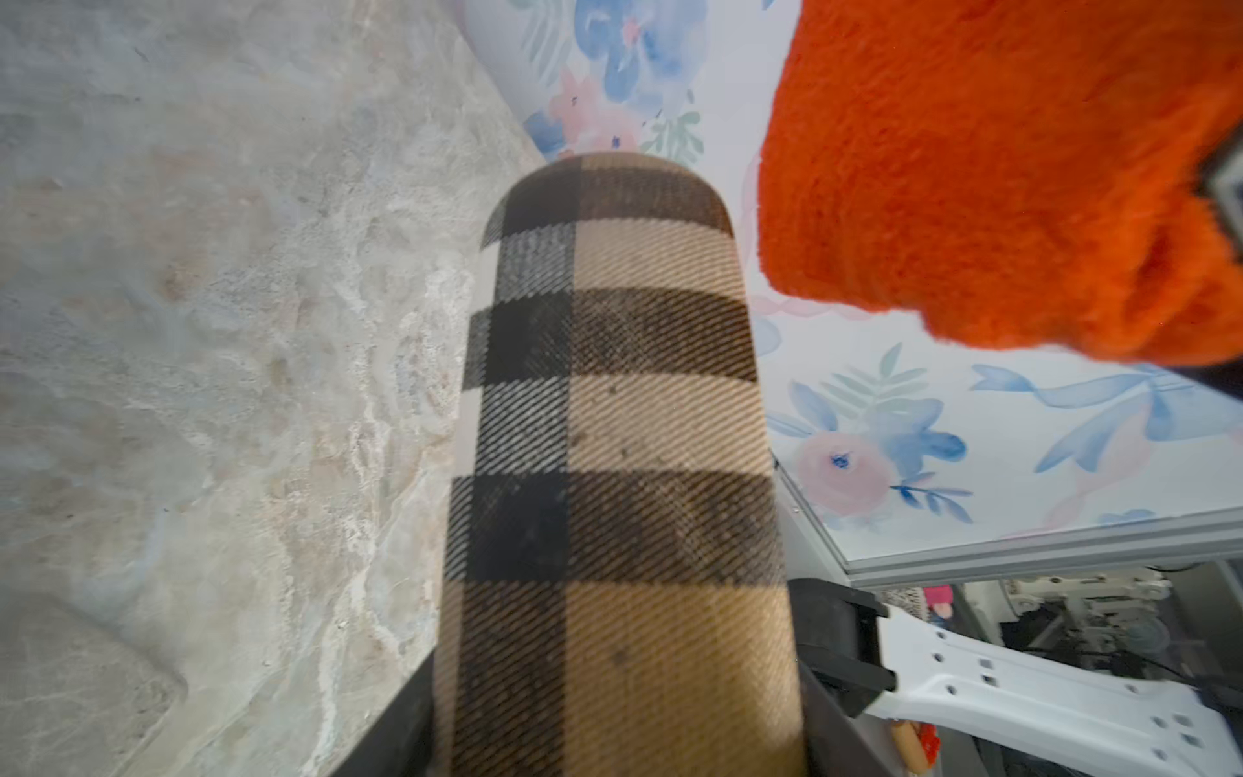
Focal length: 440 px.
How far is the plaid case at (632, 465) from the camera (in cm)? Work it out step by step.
Actual span ≈ 5.9 cm
Opposite edges: (457, 465), (770, 465)
Span in the image = 770 − 457 = 313 px
Distance = focal length × actual span / span in the image = 440 × 5.9 / 313 = 8.3 cm
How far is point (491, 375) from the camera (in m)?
0.086
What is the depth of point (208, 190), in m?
0.262
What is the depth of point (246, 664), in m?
0.205
